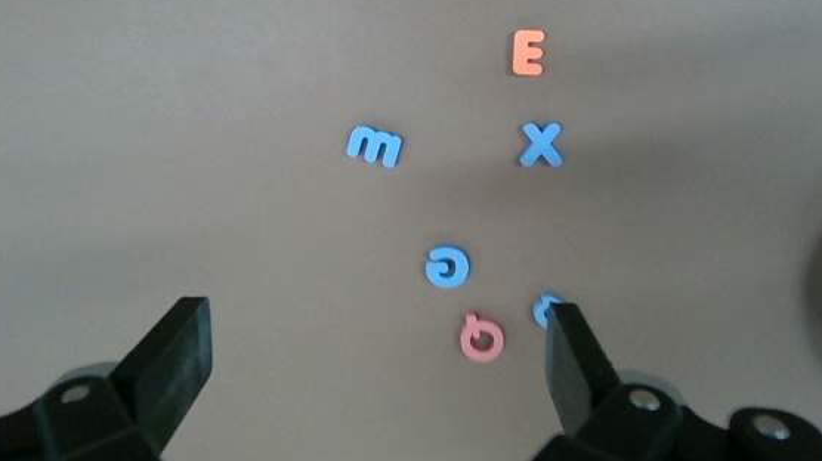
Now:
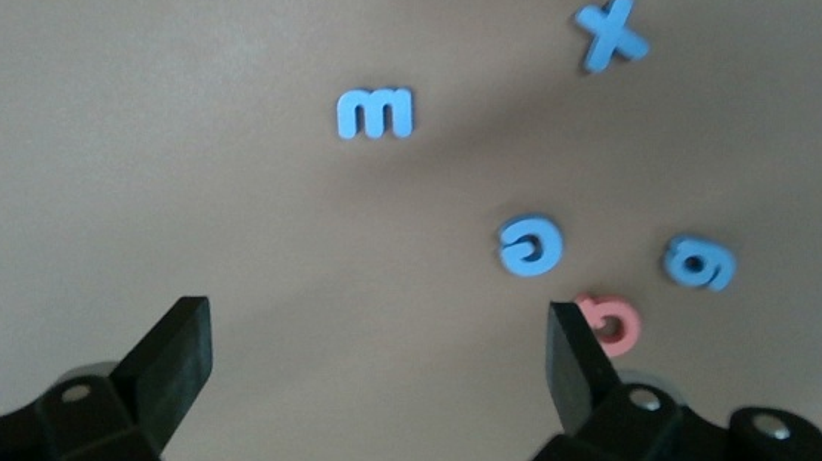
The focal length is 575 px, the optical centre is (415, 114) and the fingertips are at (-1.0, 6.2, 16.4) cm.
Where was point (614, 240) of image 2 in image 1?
[503, 280]
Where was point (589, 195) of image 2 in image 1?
[496, 245]
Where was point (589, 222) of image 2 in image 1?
[491, 263]
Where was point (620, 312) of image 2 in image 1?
[492, 331]
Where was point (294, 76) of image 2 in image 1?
[330, 105]
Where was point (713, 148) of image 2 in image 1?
[586, 240]
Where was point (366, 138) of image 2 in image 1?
[363, 160]
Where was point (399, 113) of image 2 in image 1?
[390, 151]
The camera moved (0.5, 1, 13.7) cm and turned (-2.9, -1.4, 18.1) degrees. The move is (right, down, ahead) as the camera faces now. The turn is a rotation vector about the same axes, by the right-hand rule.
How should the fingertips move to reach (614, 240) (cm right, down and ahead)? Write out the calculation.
Match in image 1: (503, 280)
Lens distortion: small
With the camera's turn undone = (503, 280) rotated by (2.9, 1.4, -18.1) degrees = (559, 213)
Disparity in x = 559 − 614 = -55 px
Pixels from centre = 559 − 415 = 144 px
Depth = (focal length × move right − pixels from centre × move ahead) ÷ disparity = (575 × 0.5 − 144 × 13.7) ÷ (-55) = (287.5 − 1972.8) ÷ (-55) = -1685.3 ÷ (-55) = 30.6 cm
Right of the camera = (x − centre x) × depth ÷ focal length = (614 − 415) × 30.6 ÷ 575 = 10.6 cm
Down from the camera = (y − centre y) × depth ÷ focal length = (240 − 114) × 30.6 ÷ 575 = 6.7 cm
Offset = (right, down, depth) − fingertips = (10.6, 6.7, 30.6) − (-1.0, 6.2, 16.4) = (11.6, 0.5, 14.2) cm
Would closing now pinch that exact spot? no
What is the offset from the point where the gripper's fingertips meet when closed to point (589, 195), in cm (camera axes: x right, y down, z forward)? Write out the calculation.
Match in image 1: (496, 245)
Lens distortion: small
With the camera's turn undone = (496, 245) rotated by (2.9, 1.4, -18.1) degrees = (541, 182)
Disparity in x = 541 − 589 = -48 px
Pixels from centre = 541 − 415 = 126 px
Depth = (focal length × move right − pixels from centre × move ahead) ÷ disparity = (575 × 0.5 − 126 × 13.7) ÷ (-48) = (287.5 − 1726.2) ÷ (-48) = -1438.7 ÷ (-48) = 30.0 cm
Right of the camera = (x − centre x) × depth ÷ focal length = (589 − 415) × 30.0 ÷ 575 = 9.1 cm
Down from the camera = (y − centre y) × depth ÷ focal length = (195 − 114) × 30.0 ÷ 575 = 4.2 cm
Offset = (right, down, depth) − fingertips = (9.1, 4.2, 30.0) − (-1.0, 6.2, 16.4) = (10.1, -2.0, 13.6) cm
Would closing now pinch that exact spot? no
